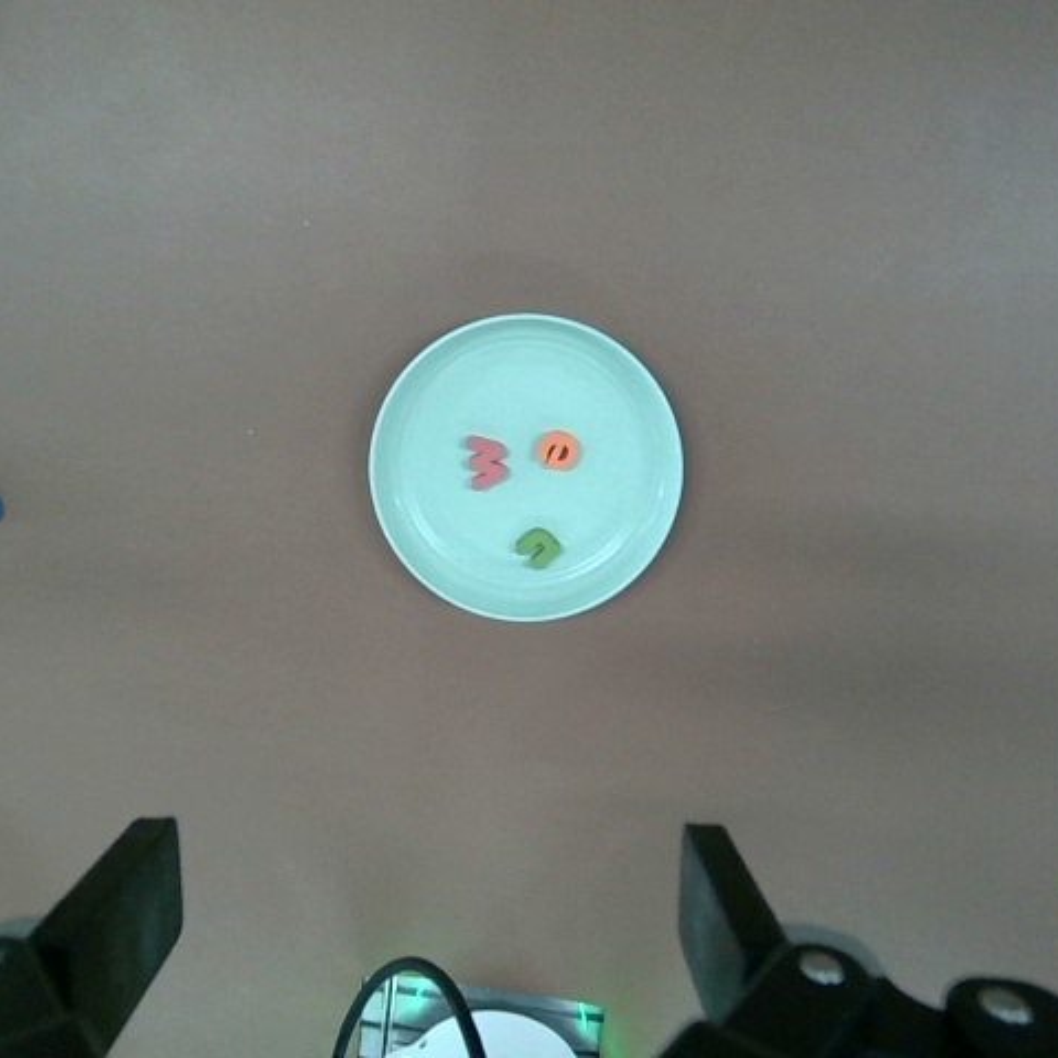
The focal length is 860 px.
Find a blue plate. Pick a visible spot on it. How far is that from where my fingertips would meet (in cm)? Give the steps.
Where the fingertips would meet: at (438, 842), depth: about 16.4 cm
Blue plate: at (512, 380), depth: about 54.3 cm
Forward = object depth - fingertip depth = 54.3 - 16.4 = 37.9 cm
Right of the fingertips: about 2.2 cm
Down from the fingertips: about -15.7 cm
Total distance = sqrt(forward^2 + right^2 + down^2) = sqrt(37.9^2 + 2.2^2 + (-15.7)^2) = 41.1 cm
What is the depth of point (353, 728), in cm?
62.6
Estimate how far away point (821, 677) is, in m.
0.590
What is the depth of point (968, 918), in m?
0.633
